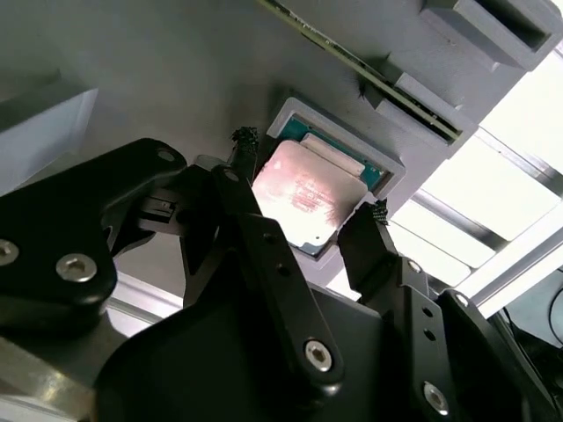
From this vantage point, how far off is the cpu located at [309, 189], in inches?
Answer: 5.7 inches
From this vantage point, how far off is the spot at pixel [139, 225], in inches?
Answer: 3.8 inches
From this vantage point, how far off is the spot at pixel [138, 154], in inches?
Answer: 3.9 inches
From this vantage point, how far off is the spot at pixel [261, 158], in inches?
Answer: 5.8 inches
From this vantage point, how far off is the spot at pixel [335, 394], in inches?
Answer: 2.4 inches
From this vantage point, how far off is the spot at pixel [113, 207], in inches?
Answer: 3.2 inches
